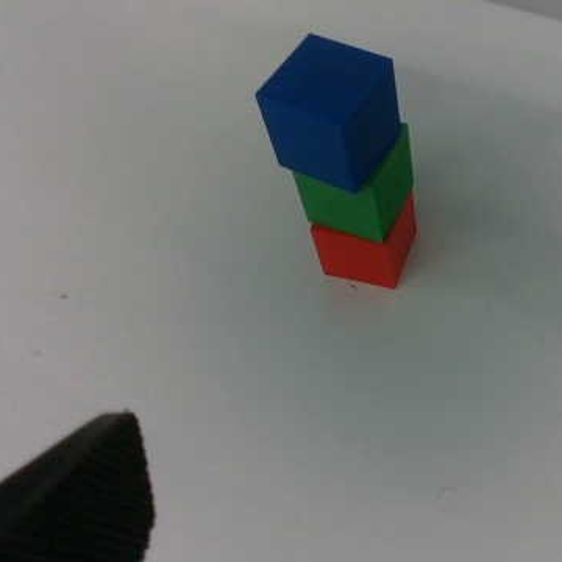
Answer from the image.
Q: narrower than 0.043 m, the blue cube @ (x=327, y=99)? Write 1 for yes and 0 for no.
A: 0
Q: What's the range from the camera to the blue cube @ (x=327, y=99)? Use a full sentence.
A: Measured from the camera, the blue cube @ (x=327, y=99) is 0.341 m away.
